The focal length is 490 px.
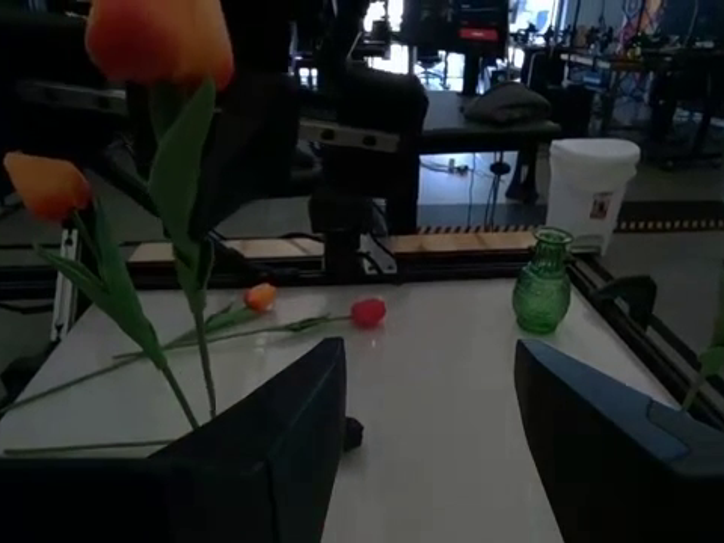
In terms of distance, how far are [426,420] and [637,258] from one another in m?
2.607

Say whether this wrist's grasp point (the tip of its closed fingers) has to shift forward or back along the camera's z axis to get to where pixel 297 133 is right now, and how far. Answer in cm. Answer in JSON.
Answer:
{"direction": "forward", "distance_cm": 11.4}

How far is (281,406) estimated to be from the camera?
0.237 ft

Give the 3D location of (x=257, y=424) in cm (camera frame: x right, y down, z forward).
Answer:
(-1.4, 2.1, 6.7)

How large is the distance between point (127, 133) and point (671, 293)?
2655 mm

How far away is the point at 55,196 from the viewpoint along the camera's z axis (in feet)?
0.967

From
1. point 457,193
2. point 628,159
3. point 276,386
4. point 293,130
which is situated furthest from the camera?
point 457,193

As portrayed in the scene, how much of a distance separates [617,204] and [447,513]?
2556 millimetres

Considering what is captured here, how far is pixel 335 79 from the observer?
21.6 centimetres

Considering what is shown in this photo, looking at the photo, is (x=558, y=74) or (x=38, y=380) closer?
(x=38, y=380)

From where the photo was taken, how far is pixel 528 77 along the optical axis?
14.572 feet

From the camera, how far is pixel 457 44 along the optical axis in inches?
45.80

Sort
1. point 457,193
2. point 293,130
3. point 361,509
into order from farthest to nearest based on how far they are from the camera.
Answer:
point 457,193
point 361,509
point 293,130

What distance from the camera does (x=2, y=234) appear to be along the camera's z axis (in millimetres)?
3090

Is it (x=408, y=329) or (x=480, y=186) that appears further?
(x=480, y=186)

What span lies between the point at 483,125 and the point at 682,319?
5.334 feet

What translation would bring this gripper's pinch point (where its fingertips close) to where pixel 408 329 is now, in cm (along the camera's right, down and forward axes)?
(4.6, 5.8, 54.1)

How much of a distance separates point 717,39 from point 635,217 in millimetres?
2126

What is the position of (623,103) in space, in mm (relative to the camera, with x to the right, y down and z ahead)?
(2436, -1564, 4406)

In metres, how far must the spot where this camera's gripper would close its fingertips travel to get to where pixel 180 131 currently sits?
0.091

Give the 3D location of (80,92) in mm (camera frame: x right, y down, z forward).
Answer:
(-117, -75, 211)

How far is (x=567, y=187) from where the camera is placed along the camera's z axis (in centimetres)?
250.5

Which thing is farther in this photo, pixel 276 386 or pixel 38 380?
pixel 38 380

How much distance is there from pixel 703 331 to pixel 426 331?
1.977m

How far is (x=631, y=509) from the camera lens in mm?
63

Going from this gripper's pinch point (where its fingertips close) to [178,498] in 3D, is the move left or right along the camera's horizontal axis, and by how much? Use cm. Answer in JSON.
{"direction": "left", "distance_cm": 3.1}

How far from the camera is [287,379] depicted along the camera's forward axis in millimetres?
83
